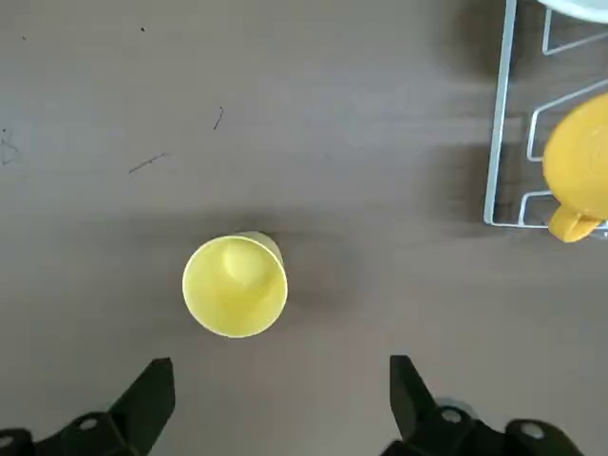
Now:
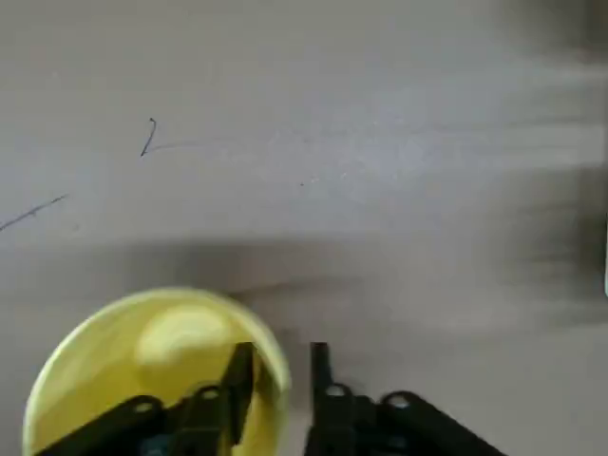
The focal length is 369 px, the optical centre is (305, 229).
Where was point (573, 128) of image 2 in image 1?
[470, 120]
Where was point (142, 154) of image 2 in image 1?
[214, 128]
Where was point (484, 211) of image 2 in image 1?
[414, 168]
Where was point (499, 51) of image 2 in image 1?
[429, 72]
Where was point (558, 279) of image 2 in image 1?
[456, 210]
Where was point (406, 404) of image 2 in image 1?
on the gripper
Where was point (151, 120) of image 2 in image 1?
[220, 108]
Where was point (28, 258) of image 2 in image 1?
[147, 189]
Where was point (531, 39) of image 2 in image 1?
[449, 65]
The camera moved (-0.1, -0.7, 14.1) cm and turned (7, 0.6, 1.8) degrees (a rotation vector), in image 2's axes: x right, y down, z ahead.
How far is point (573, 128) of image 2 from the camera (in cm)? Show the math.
Match in image 1: (470, 120)
Lens distortion: small
With the camera's turn undone = (470, 120) rotated by (-7, -0.6, -1.8) degrees = (458, 163)
Shift in x = 458 - 573 = -115 px
Pixels from centre = 458 - 305 = 153 px
Depth = (focal length * move right - pixels from centre * move ahead) / shift = (369 * (-0.1) - 153 * 14.1) / (-115) = (-36.9 - 2157.3) / (-115) = -2194.2 / (-115) = 19.1 cm
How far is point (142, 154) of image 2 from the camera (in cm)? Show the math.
Match in image 1: (214, 128)
Lens distortion: small
With the camera's turn undone = (214, 128) rotated by (-7, -0.6, -1.8) degrees = (210, 178)
Shift in x = 210 - 142 = 68 px
Pixels from centre = 210 - 305 = -95 px
Depth = (focal length * move right - pixels from centre * move ahead) / shift = (369 * (-0.1) - (-95) * 14.1) / 68 = (-36.9 - (-1339.5)) / 68 = 1302.6 / 68 = 19.2 cm
